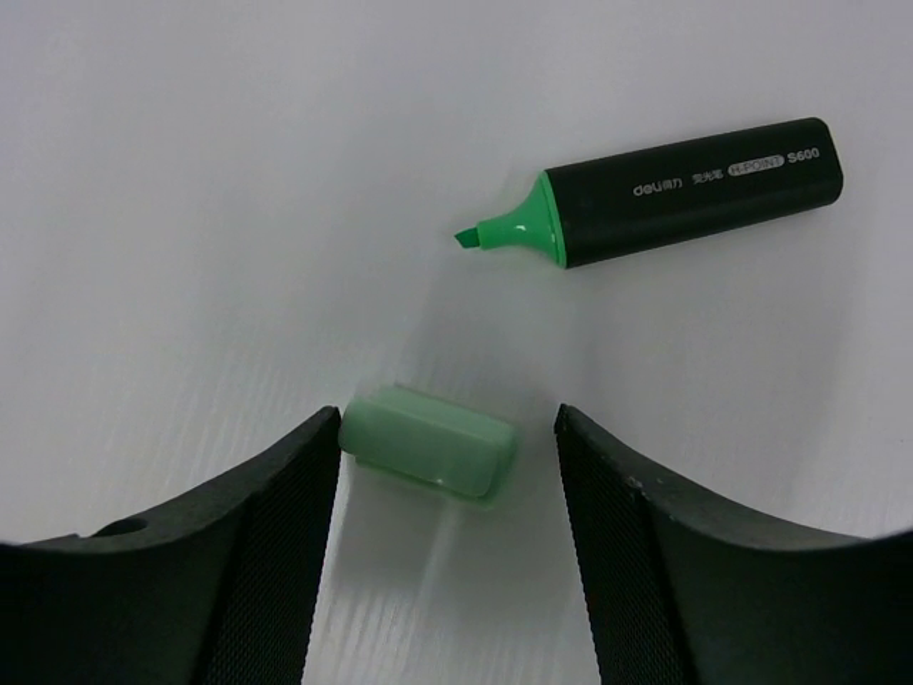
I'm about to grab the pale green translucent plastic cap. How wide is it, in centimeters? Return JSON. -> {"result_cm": 2.3}
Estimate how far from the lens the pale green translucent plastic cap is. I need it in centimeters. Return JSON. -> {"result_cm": 14.6}
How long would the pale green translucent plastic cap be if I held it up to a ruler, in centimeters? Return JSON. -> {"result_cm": 4.5}
